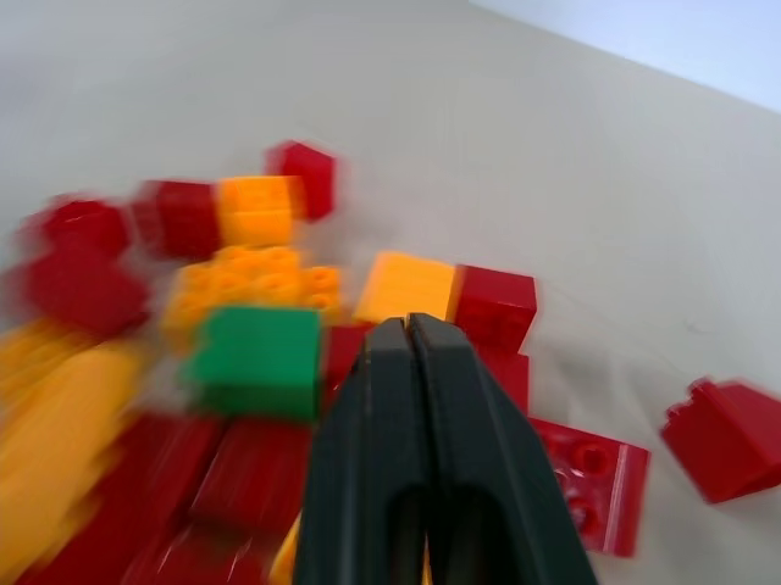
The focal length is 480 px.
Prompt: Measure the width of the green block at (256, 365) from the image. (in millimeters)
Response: 38 mm.

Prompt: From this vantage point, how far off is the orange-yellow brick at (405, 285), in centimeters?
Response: 18.3 cm.

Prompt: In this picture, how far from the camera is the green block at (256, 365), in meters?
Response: 0.146 m.

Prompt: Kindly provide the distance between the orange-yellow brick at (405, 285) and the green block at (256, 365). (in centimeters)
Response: 6.4 cm.

